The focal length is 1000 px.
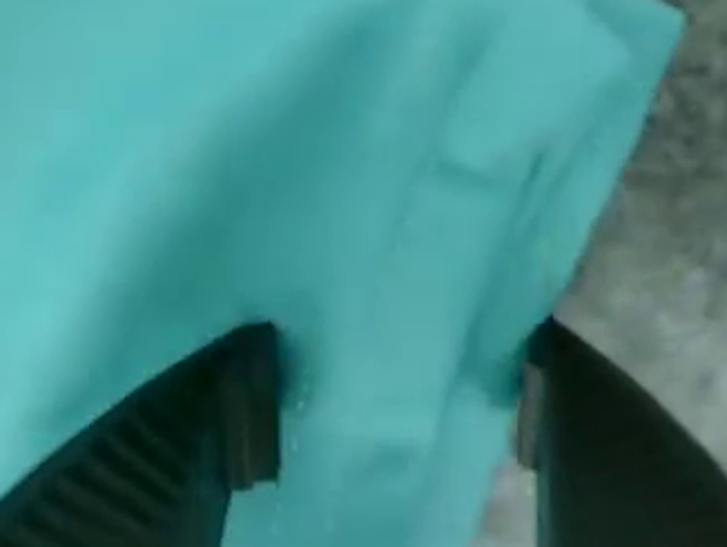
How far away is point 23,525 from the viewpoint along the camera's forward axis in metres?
0.094

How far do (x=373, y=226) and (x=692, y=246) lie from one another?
0.038 metres

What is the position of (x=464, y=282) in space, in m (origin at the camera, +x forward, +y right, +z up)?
(0.112, 0.011, -0.001)

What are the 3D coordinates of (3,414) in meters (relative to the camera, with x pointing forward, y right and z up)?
(0.116, -0.041, -0.016)

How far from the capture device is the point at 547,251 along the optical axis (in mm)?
111

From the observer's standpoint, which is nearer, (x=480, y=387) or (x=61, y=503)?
(x=61, y=503)

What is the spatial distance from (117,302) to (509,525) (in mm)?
61

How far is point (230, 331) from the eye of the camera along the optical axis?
0.115 meters

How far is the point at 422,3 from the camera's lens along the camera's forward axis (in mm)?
95

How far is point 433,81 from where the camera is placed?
0.328 ft

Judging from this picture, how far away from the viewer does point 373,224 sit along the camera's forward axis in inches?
4.26

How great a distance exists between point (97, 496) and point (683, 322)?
0.070m

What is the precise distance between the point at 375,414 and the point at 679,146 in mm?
46

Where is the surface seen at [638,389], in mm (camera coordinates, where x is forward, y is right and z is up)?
(109, 29, -12)

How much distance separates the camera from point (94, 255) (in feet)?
0.349

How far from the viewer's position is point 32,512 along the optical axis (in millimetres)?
96

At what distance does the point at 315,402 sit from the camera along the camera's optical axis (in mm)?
119

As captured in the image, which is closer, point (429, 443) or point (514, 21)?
point (514, 21)

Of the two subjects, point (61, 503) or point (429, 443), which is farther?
point (429, 443)
